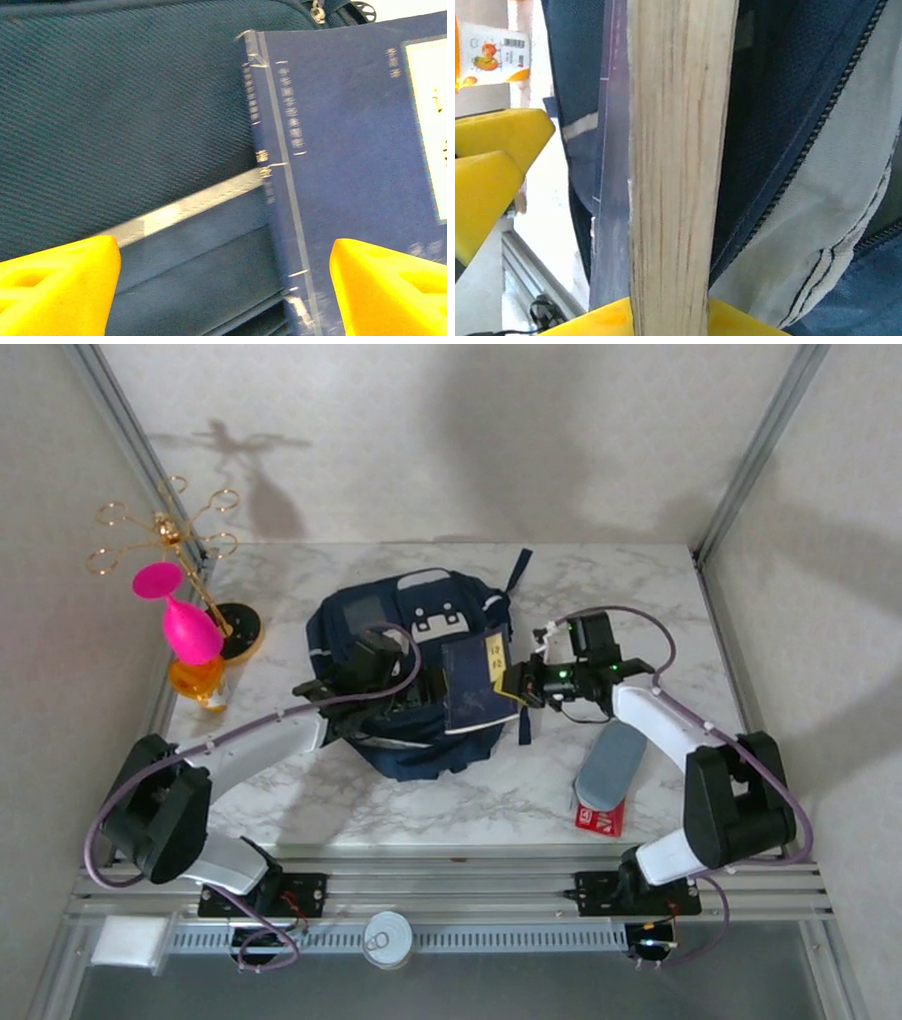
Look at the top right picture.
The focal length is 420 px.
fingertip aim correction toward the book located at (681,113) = right 0.2 cm, up 5.5 cm
